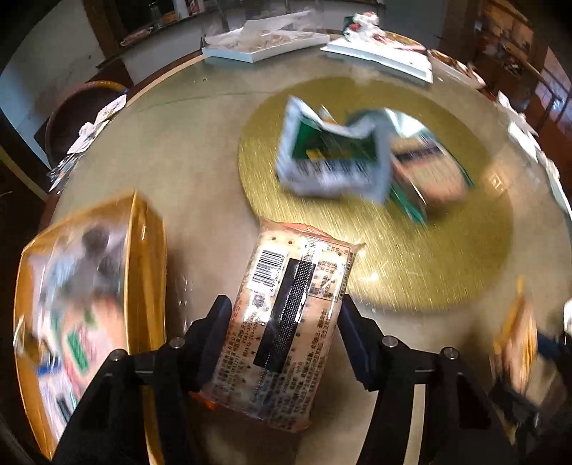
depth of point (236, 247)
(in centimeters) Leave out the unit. 17.6
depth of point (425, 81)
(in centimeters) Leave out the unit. 27.2
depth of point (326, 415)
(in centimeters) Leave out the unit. 11.8
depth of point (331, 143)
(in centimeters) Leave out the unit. 12.2
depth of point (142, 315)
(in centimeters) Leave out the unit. 9.6
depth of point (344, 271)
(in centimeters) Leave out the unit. 10.9
